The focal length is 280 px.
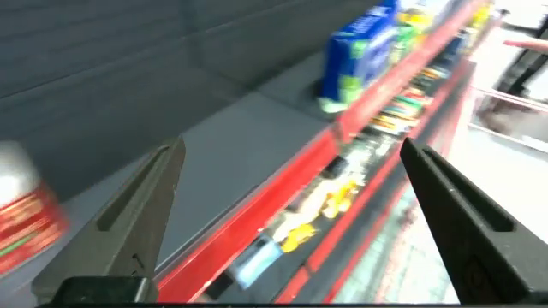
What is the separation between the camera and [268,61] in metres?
0.562

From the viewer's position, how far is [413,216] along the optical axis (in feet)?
4.555

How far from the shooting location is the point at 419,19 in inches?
23.04

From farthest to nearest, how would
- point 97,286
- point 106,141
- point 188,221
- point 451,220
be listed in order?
1. point 106,141
2. point 188,221
3. point 451,220
4. point 97,286

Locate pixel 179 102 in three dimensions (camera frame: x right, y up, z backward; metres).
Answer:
(-0.149, 0.091, -0.453)

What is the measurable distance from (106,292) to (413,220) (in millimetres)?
1525

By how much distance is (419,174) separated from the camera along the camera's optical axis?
0.119 m

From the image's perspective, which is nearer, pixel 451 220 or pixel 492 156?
pixel 451 220

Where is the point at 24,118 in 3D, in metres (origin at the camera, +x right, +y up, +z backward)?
(-0.346, 0.057, -0.394)

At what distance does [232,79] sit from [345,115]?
21.6 centimetres

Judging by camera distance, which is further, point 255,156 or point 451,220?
point 255,156

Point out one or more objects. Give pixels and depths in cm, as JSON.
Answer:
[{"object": "red-and-white can", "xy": [21, 214], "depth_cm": 24.3}, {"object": "bare grey shelf board", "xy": [231, 145], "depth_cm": 36.2}]

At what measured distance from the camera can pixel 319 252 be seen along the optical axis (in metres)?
0.723

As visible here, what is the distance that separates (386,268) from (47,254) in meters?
1.236

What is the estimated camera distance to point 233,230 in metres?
0.288

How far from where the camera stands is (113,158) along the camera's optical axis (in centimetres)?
36.2

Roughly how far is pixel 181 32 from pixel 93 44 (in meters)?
0.152

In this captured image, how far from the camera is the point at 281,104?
0.430 m
